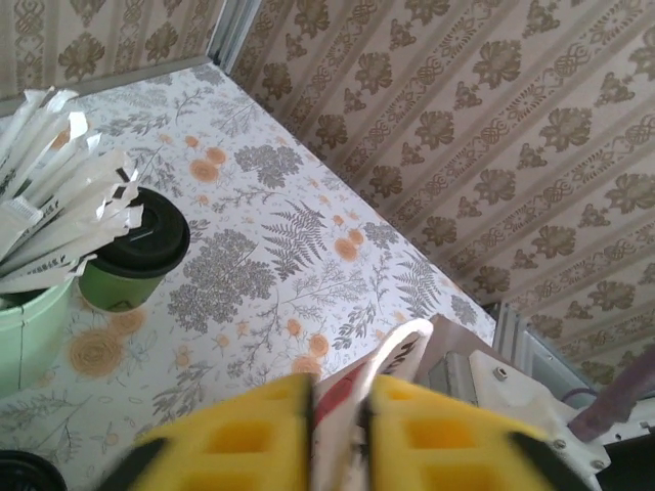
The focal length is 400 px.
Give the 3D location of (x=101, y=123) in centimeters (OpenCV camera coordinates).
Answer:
(-29.5, -15.8, 50.8)

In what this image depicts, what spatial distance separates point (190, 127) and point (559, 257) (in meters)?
0.647

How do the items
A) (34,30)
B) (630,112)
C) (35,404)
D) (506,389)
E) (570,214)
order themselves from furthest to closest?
(570,214)
(630,112)
(34,30)
(35,404)
(506,389)

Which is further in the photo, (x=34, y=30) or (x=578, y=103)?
(x=578, y=103)

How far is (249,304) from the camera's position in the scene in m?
0.479

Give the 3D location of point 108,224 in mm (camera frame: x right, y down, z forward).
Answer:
(-123, -12, 220)

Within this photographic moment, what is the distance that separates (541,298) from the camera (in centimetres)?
74.7

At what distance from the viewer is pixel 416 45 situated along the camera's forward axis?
2.027 feet

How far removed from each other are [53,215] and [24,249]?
0.032m

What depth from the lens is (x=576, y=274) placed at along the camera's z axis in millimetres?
695

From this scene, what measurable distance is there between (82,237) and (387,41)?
56.7 cm

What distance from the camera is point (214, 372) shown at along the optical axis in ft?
1.348

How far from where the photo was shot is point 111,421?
0.340 m

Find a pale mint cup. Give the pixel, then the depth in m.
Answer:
(31,327), 0.243 m

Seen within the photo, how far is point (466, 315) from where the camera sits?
2.289 feet

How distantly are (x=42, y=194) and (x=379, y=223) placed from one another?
54.1 centimetres

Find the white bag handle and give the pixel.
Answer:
[399, 343]

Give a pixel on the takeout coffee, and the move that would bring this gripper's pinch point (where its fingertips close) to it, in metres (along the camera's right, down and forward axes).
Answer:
(131, 268), offset (-0.157, -0.017, 0.214)

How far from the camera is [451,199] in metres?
0.725

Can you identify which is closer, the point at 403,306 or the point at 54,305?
the point at 54,305
